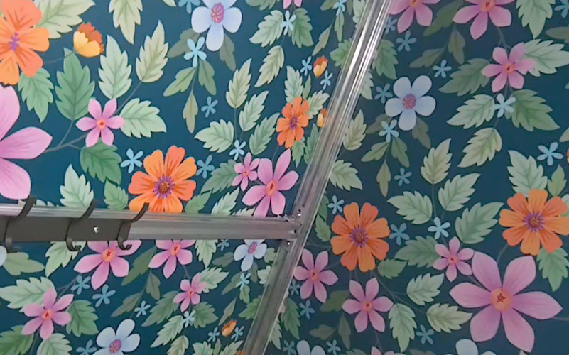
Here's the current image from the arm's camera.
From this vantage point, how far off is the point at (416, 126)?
About 85.1cm
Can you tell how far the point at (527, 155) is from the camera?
About 74.7cm
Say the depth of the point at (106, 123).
About 57.6cm
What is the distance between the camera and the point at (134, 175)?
About 63.8cm
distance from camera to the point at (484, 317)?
About 76.4cm
